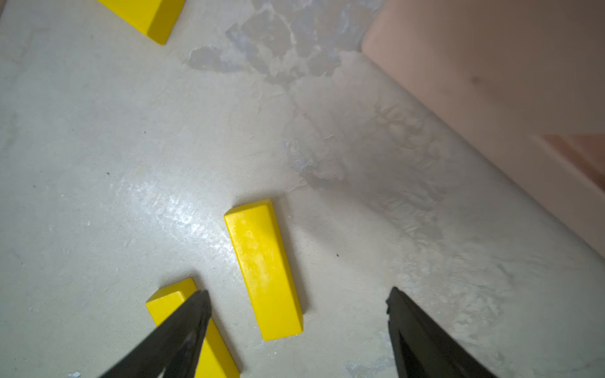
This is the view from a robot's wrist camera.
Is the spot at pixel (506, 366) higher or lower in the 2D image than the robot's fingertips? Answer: lower
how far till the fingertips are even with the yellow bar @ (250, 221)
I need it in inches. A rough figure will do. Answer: 2
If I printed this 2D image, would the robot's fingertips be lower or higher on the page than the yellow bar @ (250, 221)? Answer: lower
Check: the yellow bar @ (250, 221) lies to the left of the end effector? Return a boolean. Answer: true
